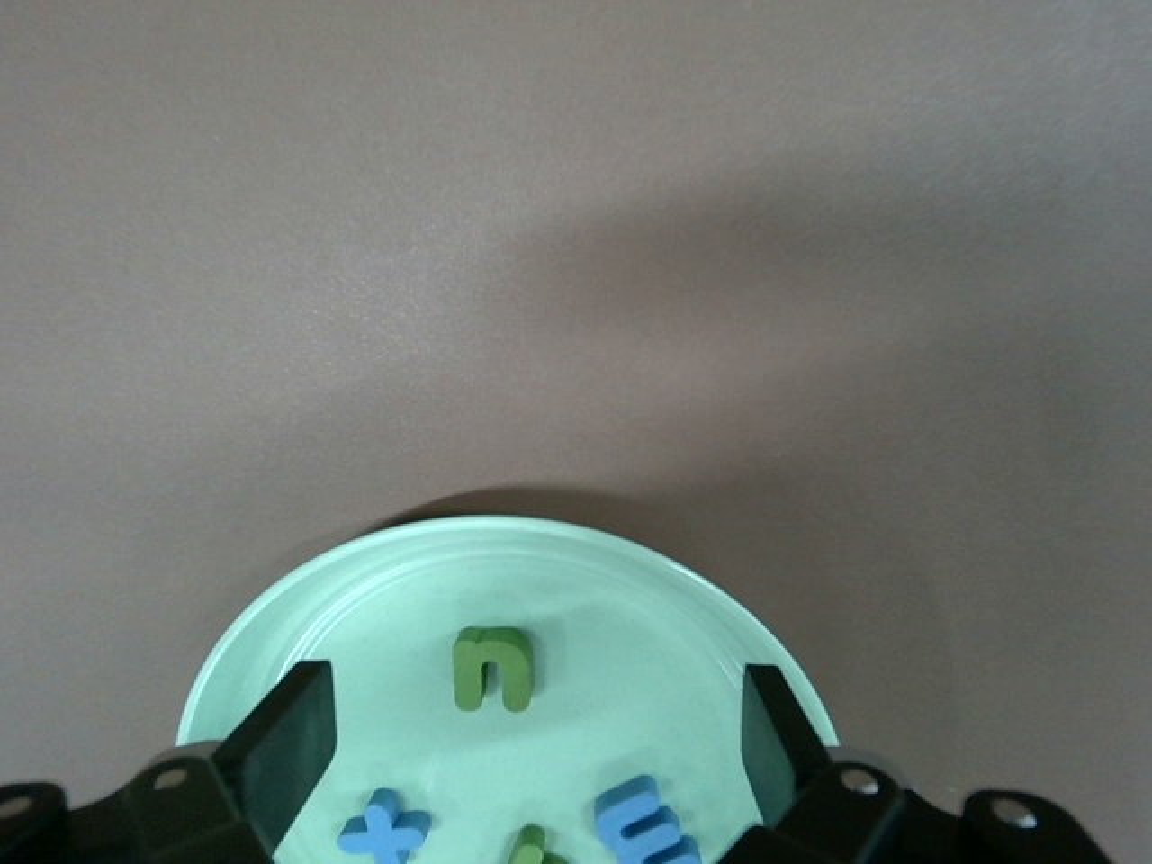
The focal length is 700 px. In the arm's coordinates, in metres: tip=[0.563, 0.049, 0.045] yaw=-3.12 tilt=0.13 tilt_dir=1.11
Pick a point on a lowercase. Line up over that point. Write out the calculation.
Lowercase: pixel (490, 641)
Spot straight below the gripper: (556, 614)
Gap right in the image ≈ -0.019 m
Gap up in the image ≈ -0.005 m
Image right, in the arm's axes = (cos(yaw), sin(yaw)) = (cos(-3.12), sin(-3.12)) = (-1.000, -0.022)
Image up, in the arm's axes = (-sin(yaw), cos(yaw)) = (0.022, -1.000)
Move = gap right × image right + gap up × image up = -0.019 × (-1.000, -0.022) + (-0.005) × (0.022, -1.000) = (0.019, 0.005) m
Goal = tip + move = (0.563, 0.049) + (0.019, 0.005) = (0.582, 0.054) m
Length of the move = √(0.019² + 0.005²) = 0.01965 m
Lined up before the move (within 0.02 m)? 0.01965 < 0.02, so yes
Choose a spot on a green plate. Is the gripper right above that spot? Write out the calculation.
Green plate: pixel (630, 596)
Spot straight below the gripper: (556, 614)
Gap right in the image ≈ 0.022 m
Gap up in the image ≈ 0.007 m
Image right, in the arm's axes = (cos(yaw), sin(yaw)) = (cos(-3.12), sin(-3.12)) = (-1.000, -0.022)
Image up, in the arm's axes = (-sin(yaw), cos(yaw)) = (0.022, -1.000)
Move = gap right × image right + gap up × image up = 0.022 × (-1.000, -0.022) + 0.007 × (0.022, -1.000) = (-0.022, -0.007) m
Goal = tip + move = (0.563, 0.049) + (-0.022, -0.007) = (0.541, 0.042) m
Length of the move = √((-0.022)² + (-0.007)²) = 0.023 m
Lined up (within 0.02 m)? 0.023 ≥ 0.02, so no
